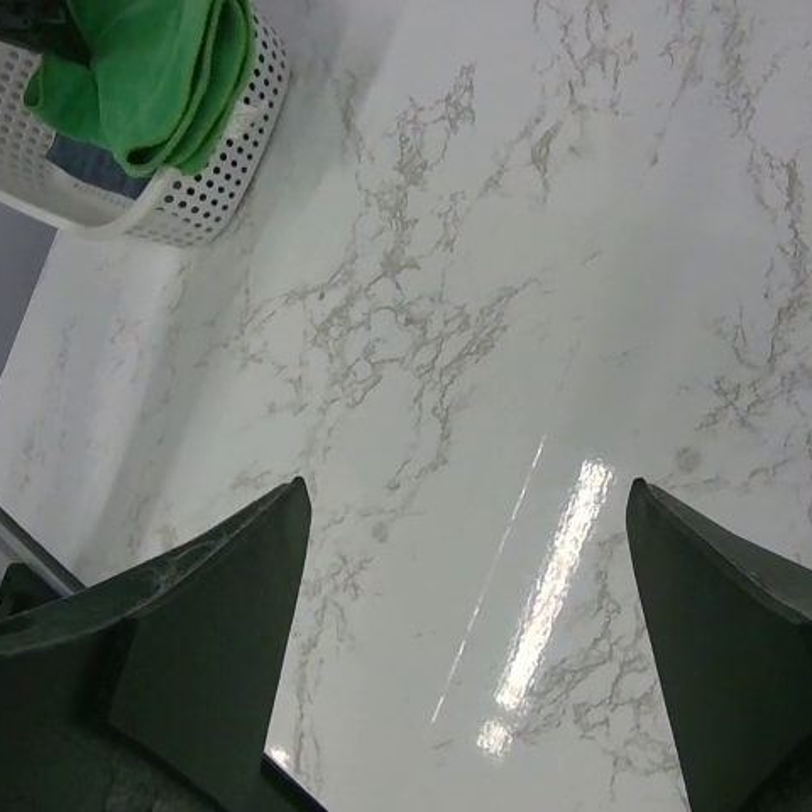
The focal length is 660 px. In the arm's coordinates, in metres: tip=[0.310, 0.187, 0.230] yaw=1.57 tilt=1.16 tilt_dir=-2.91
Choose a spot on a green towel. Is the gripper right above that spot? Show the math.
Green towel: pixel (159, 88)
Spot straight below the gripper: (669, 536)
Offset right in the image ≈ -0.275 m
Offset up in the image ≈ 0.284 m
Image right, in the arm's axes = (cos(yaw), sin(yaw)) = (cos(1.57), sin(1.57)) = (0.001, 1.000)
Image up, in the arm's axes = (-sin(yaw), cos(yaw)) = (-1.000, 0.001)
Move = offset right × image right + offset up × image up = -0.275 × (0.001, 1.000) + 0.284 × (-1.000, 0.001) = (-0.284, -0.275) m
New position = tip + move = (0.310, 0.187) + (-0.284, -0.275) = (0.026, -0.088) m
Distance to move = √((-0.284)² + (-0.275)²) = 0.395 m
Lined up (within 0.02 m)? 0.395 ≥ 0.02, so no
